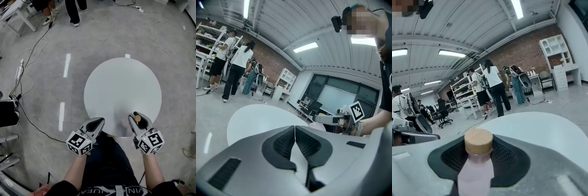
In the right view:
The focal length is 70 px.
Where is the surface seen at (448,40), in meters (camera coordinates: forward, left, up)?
(1.811, 1.365, 2.017)

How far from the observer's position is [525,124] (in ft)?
1.096

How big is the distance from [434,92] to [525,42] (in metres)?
7.046

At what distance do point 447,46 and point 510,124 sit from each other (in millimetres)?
3253

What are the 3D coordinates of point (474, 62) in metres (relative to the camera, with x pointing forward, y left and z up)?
(4.004, 0.916, 2.167)

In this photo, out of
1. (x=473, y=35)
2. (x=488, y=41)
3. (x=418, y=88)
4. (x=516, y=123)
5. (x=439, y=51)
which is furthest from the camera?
(x=418, y=88)

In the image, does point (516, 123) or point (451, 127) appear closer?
point (516, 123)

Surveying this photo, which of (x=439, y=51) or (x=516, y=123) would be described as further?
(x=439, y=51)

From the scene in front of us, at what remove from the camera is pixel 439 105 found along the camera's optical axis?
105.01 inches

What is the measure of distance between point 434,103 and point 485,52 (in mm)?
5384

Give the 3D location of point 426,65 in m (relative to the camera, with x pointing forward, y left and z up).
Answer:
(2.466, 2.976, 1.617)

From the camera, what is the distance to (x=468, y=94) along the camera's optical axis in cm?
449.8

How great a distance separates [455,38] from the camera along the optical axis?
1908 mm

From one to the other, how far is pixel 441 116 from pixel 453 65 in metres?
3.027

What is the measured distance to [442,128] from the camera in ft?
7.997

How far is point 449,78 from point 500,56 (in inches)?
150.96

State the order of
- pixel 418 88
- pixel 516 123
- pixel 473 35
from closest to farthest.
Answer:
1. pixel 516 123
2. pixel 473 35
3. pixel 418 88

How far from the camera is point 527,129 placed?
0.982ft

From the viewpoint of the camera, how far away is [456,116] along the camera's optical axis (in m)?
3.615

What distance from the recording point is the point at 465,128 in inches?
77.37

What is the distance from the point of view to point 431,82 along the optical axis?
12.700 ft

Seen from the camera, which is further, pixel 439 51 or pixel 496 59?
pixel 496 59

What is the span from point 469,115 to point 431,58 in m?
3.108
